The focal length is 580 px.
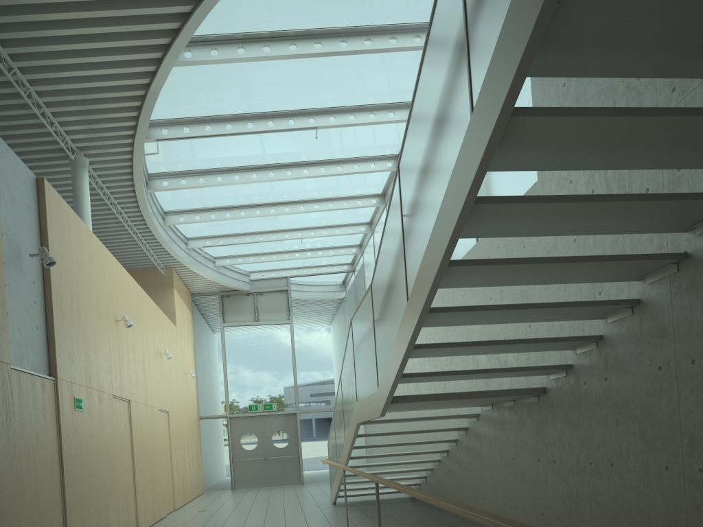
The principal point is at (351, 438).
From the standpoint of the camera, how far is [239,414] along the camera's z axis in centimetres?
1671

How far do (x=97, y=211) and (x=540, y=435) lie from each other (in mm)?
8355

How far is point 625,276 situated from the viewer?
381 centimetres

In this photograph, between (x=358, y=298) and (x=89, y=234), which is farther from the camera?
(x=358, y=298)

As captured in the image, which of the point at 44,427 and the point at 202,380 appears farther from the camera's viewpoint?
the point at 202,380

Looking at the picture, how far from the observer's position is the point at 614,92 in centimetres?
410

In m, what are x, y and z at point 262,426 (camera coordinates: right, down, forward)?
(-2.57, -0.33, 16.86)

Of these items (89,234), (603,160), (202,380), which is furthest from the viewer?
(202,380)

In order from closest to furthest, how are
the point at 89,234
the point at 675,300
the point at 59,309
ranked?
the point at 675,300 < the point at 59,309 < the point at 89,234

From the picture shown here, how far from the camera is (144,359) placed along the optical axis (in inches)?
395

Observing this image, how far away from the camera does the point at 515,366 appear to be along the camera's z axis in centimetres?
608

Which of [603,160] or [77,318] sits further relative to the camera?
[77,318]

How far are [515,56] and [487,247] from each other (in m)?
4.71

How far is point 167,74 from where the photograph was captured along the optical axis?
6.32 m

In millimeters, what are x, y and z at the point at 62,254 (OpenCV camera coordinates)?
(-3150, -2006, 6364)

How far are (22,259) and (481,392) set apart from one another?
4477 millimetres

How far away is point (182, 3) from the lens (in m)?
5.40

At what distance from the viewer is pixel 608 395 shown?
4.42m

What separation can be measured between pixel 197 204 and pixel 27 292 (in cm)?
662

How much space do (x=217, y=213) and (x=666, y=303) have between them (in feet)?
32.6

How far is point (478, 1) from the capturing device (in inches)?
96.0

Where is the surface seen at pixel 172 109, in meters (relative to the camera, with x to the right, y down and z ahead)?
(-2.44, -4.48, 7.94)

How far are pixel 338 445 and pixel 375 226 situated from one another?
639 cm
